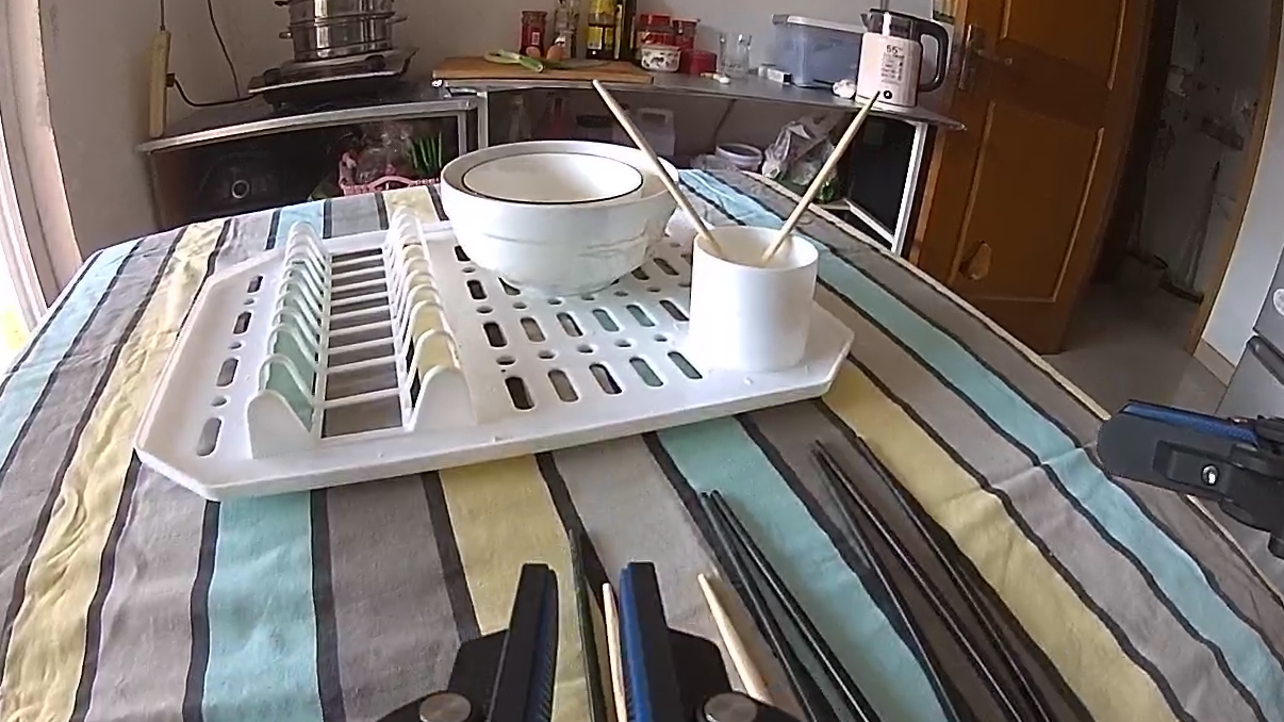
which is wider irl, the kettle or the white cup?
the kettle
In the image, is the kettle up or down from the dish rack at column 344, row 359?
up
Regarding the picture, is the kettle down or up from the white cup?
up
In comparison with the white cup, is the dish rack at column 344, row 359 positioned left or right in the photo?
left
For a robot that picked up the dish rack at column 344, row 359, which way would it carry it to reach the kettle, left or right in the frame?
right
